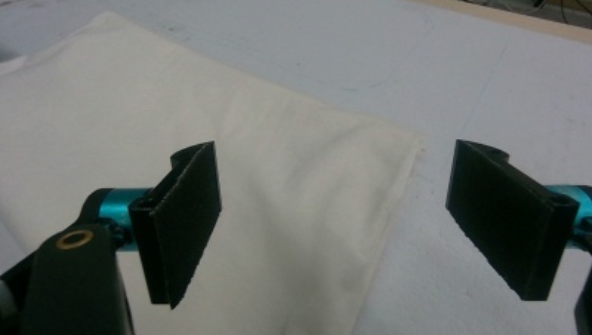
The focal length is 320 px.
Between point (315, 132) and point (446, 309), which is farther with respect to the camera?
point (315, 132)

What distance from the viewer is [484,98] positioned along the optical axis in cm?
24.7

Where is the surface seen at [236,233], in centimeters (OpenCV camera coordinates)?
(-3.2, 3.5, 17.2)

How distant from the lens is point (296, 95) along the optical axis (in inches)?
10.04

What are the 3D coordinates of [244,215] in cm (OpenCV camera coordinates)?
(-2.8, 2.7, 17.9)

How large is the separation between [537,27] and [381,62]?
0.19 m

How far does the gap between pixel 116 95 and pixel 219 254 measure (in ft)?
0.58

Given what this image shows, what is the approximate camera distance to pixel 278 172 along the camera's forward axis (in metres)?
0.20

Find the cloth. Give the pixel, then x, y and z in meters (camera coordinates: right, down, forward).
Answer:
[135,119], at (-0.119, -0.036, 0.238)

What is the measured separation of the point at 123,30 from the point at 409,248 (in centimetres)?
35.5

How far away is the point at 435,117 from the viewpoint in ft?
0.76

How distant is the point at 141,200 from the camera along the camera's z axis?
7.3 centimetres

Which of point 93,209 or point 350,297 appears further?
point 350,297

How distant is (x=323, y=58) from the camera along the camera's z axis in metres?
0.29

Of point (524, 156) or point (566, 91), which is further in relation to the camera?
point (566, 91)

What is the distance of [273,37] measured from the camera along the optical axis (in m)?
0.32

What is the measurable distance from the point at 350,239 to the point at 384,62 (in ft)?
0.59

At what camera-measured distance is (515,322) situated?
0.459ft
